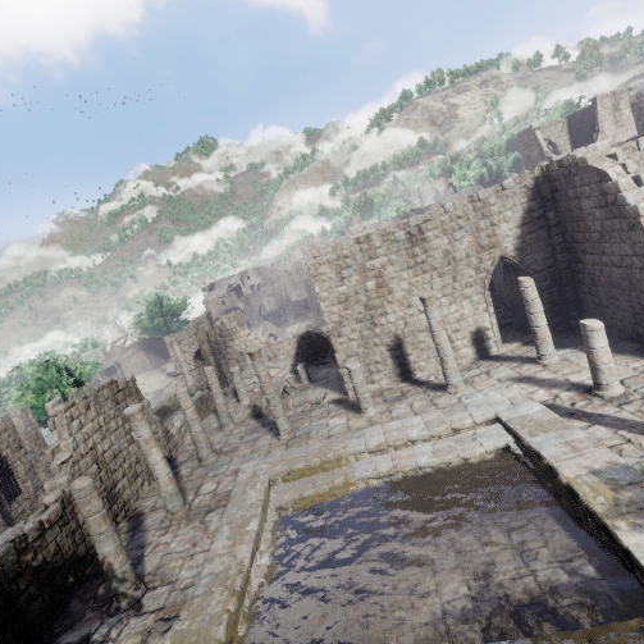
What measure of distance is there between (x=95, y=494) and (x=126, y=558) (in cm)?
186

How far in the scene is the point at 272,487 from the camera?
13.6 m

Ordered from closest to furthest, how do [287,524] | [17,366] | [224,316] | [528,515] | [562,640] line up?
[562,640] → [528,515] → [287,524] → [17,366] → [224,316]

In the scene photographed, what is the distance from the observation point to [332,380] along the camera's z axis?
2239cm

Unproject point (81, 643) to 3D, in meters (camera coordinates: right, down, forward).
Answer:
(-5.62, 7.49, 9.14)

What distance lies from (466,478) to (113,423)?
1276 cm

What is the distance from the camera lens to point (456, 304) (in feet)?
60.3

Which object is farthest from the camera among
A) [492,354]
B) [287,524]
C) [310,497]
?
[492,354]

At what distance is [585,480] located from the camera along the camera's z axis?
8731 millimetres

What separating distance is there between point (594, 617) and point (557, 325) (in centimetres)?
1384

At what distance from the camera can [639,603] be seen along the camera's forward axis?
667 centimetres

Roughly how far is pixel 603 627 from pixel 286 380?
60.2 feet

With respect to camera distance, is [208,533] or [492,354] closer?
[208,533]

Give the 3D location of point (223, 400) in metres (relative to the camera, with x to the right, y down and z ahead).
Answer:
(-4.98, 3.93, 20.17)

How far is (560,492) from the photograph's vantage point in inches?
365

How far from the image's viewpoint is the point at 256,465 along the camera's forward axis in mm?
14342

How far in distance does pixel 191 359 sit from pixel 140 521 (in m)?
26.1

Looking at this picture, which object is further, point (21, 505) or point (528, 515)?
point (21, 505)

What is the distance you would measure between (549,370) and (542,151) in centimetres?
2898

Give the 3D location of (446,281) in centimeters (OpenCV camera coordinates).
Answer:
(535, -176, 1824)

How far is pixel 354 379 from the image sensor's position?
15990 mm

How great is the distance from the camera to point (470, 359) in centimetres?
1873

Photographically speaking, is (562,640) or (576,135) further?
(576,135)
